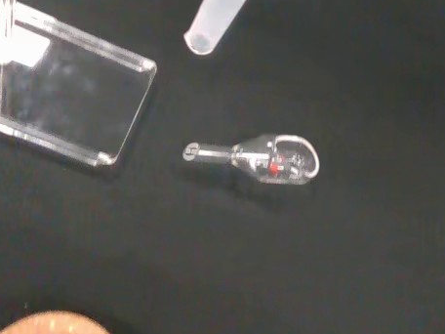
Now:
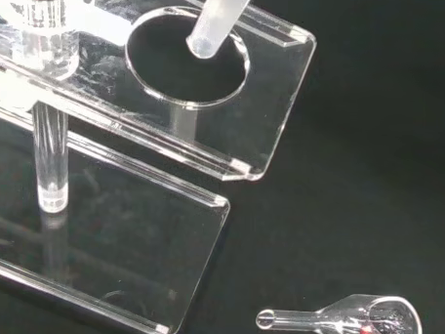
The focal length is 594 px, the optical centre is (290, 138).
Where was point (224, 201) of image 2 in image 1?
[152, 64]
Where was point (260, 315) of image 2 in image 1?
[186, 150]
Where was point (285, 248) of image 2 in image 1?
[205, 105]
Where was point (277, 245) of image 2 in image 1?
[198, 102]
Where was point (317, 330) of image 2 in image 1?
[233, 162]
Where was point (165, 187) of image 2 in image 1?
[97, 54]
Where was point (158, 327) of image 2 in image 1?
[100, 154]
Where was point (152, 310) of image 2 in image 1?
[93, 144]
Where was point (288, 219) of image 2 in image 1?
[207, 83]
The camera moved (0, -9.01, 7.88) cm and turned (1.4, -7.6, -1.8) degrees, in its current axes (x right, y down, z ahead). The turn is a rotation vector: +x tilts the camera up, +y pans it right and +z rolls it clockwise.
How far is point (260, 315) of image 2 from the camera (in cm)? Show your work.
In image 1: (186, 150)
Lens distortion: small
Without the rotation = (186, 150) rotated by (-1.4, 7.6, 1.8) degrees = (265, 162)
Parallax in y = 162 - 315 = -153 px
Pixels from centre = 162 - 138 = 24 px
Depth = (focal length * move down - pixels from centre * move ahead) / parallax = (594 * (-9.01) - 24 * 7.88) / (-153) = (-5351.94 - 189.12) / (-153) = -5541.06 / (-153) = 36.2 cm
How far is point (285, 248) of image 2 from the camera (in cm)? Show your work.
In image 1: (205, 105)
Lens distortion: small
Without the rotation = (205, 105) rotated by (-1.4, 7.6, 1.8) degrees = (285, 118)
Parallax in y = 118 - 248 = -130 px
Pixels from centre = 118 - 138 = -20 px
Depth = (focal length * move down - pixels from centre * move ahead) / parallax = (594 * (-9.01) - (-20) * 7.88) / (-130) = (-5351.94 - (-157.6)) / (-130) = -5194.34 / (-130) = 40.0 cm
